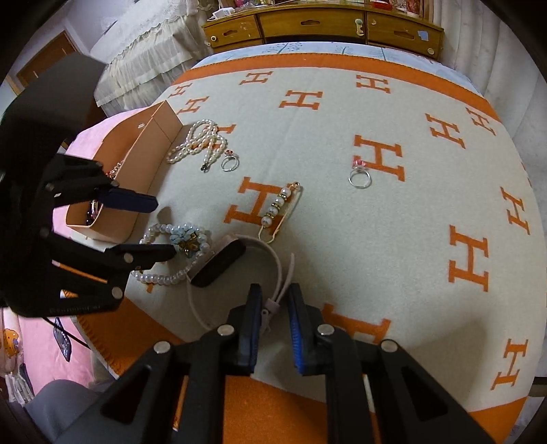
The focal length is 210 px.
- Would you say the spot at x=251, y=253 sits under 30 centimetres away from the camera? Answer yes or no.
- yes
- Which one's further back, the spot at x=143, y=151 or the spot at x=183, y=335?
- For the spot at x=143, y=151 versus the spot at x=183, y=335, the deeper object is the spot at x=143, y=151.
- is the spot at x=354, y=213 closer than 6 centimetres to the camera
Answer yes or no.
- no
